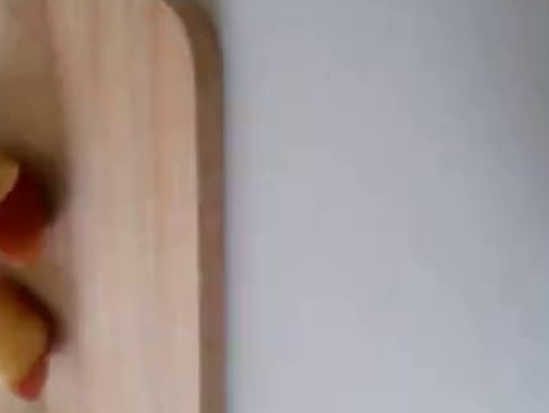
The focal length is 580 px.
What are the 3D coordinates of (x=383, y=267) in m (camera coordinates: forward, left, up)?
(0.127, -0.024, -0.014)

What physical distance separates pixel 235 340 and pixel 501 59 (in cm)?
9.8

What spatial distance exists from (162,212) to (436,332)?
0.250 ft

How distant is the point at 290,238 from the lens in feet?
0.463

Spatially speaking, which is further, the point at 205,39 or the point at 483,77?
the point at 205,39

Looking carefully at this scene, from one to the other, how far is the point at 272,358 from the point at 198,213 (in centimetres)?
4.4

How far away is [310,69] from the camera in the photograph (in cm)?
12.8

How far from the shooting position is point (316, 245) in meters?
0.137

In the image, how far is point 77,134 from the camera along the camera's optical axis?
0.550ft

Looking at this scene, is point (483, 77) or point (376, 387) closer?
point (483, 77)

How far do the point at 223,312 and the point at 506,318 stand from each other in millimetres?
76

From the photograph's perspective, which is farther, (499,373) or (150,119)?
(150,119)

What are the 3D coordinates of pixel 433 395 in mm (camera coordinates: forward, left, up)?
(127, -36, -42)

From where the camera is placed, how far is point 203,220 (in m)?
0.148

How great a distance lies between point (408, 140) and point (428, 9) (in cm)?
2.4

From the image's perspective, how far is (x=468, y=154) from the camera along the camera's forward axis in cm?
11.1

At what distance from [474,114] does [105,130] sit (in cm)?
9.7

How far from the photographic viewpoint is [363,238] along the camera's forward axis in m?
0.129

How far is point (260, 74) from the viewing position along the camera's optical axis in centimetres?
13.6

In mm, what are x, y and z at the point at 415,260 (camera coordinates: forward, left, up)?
(122, -30, -12)

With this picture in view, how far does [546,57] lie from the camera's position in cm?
10.0
